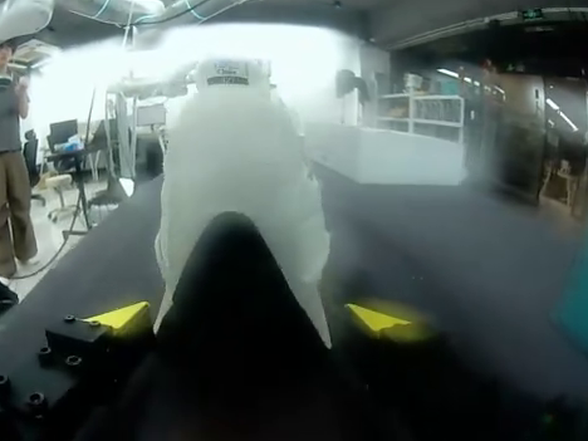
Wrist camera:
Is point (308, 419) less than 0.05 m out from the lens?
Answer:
No
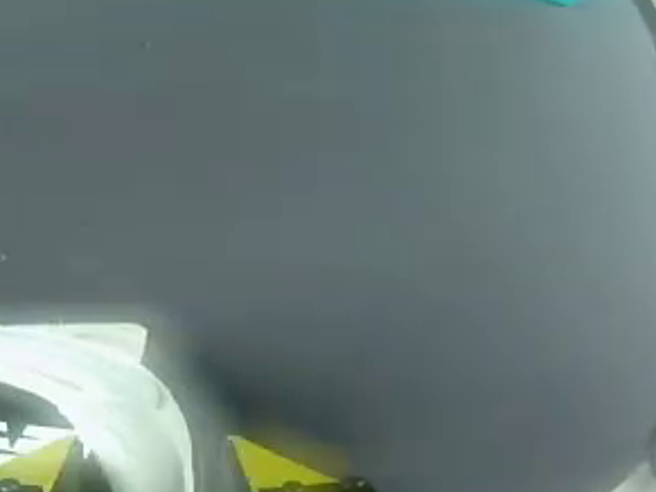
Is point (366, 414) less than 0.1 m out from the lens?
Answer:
No
